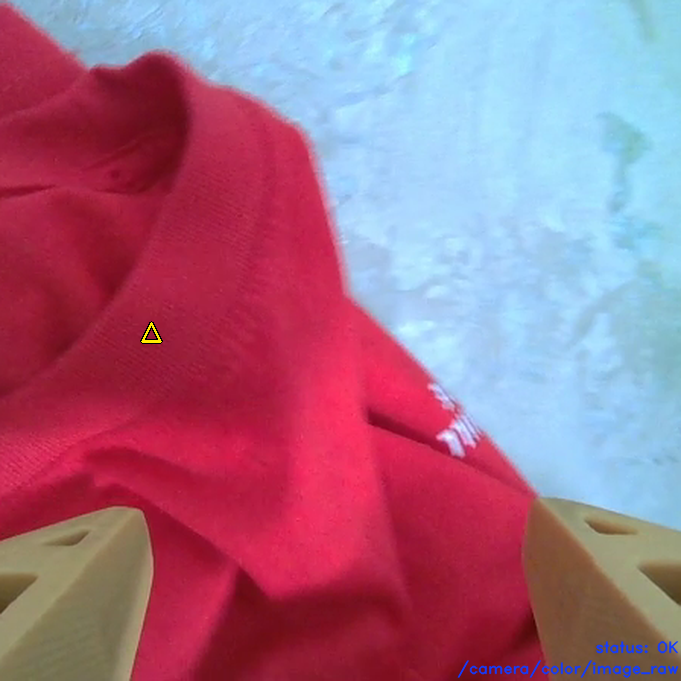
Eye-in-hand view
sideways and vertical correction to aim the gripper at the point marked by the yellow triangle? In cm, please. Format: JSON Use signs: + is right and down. {"right_cm": -4, "down_cm": -2}
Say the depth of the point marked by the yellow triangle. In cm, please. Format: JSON {"answer_cm": 12}
